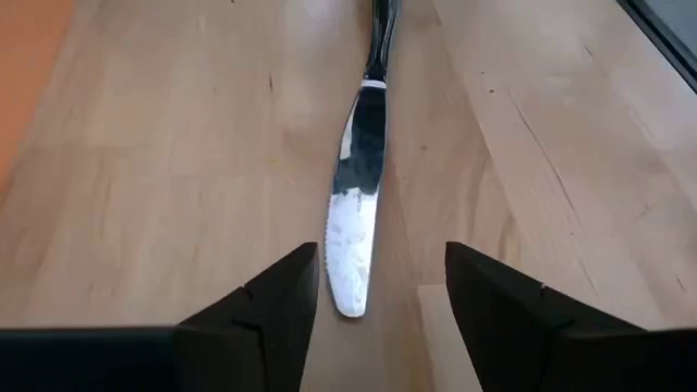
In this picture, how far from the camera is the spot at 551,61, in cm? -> 20.6 centimetres, roughly.
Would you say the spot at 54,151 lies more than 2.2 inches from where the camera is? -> yes
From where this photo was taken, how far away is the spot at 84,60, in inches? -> Depth: 6.1 inches.
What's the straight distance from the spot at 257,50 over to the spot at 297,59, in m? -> Roughly 0.020 metres in a straight line.
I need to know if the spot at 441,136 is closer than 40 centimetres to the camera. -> yes
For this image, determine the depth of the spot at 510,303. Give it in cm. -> 6.9 centimetres or so.
